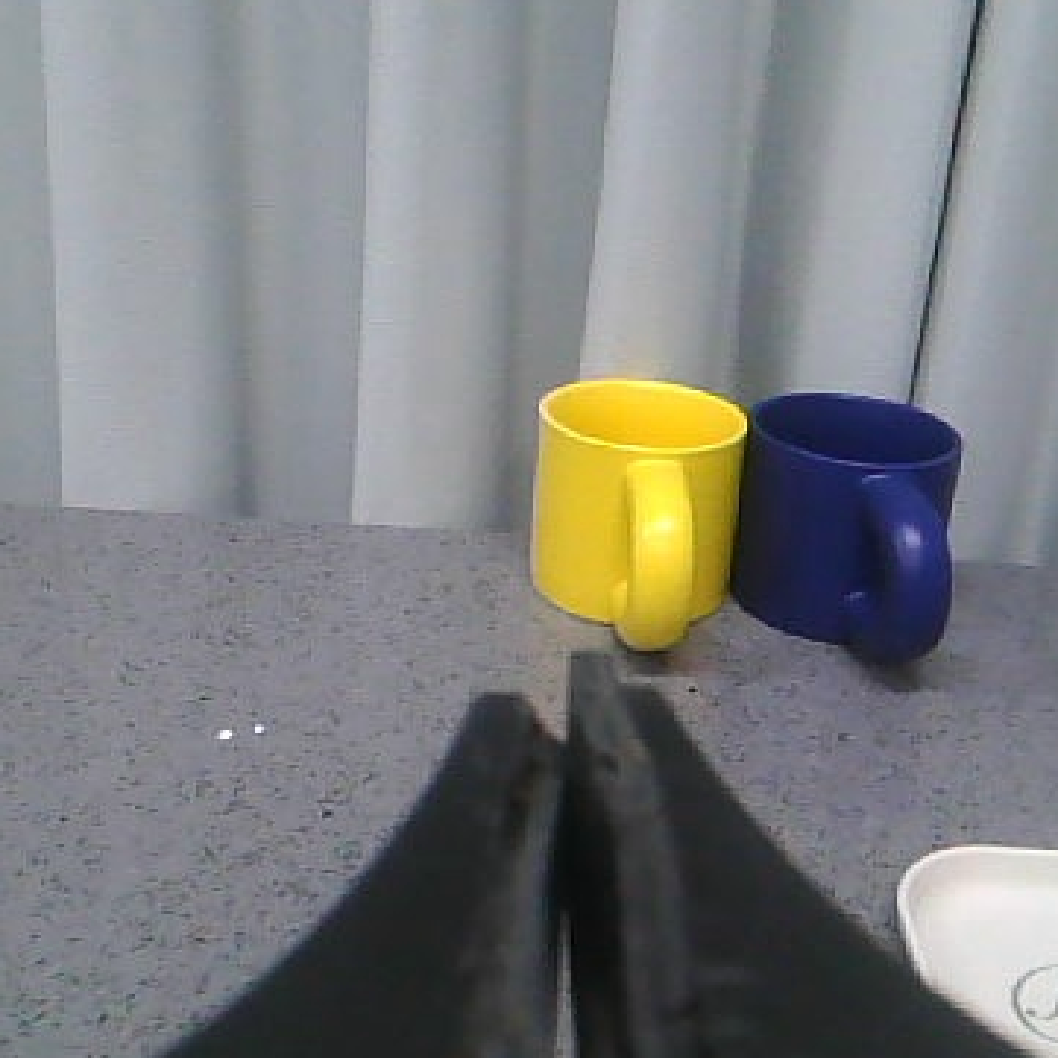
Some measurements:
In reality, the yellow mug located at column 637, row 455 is 85 millimetres wide.
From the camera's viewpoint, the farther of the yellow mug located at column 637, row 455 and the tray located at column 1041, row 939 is the yellow mug.
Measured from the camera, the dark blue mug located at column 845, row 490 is 572 millimetres away.
